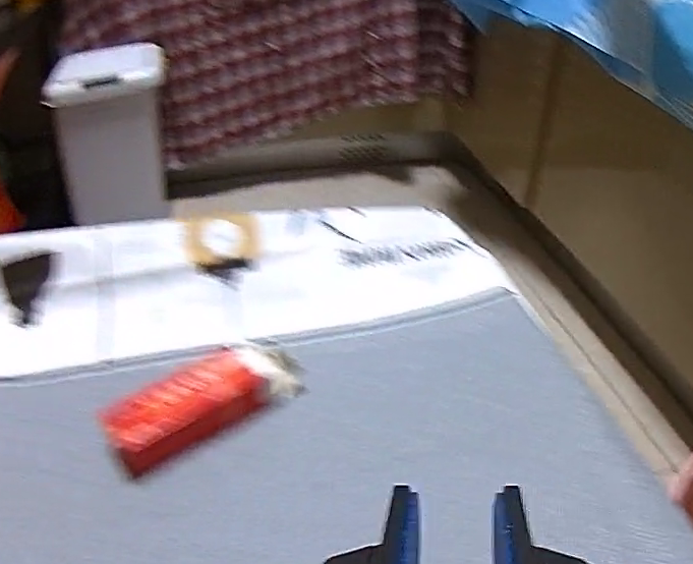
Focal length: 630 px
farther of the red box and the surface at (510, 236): the surface at (510, 236)
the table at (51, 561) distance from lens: 27.6cm
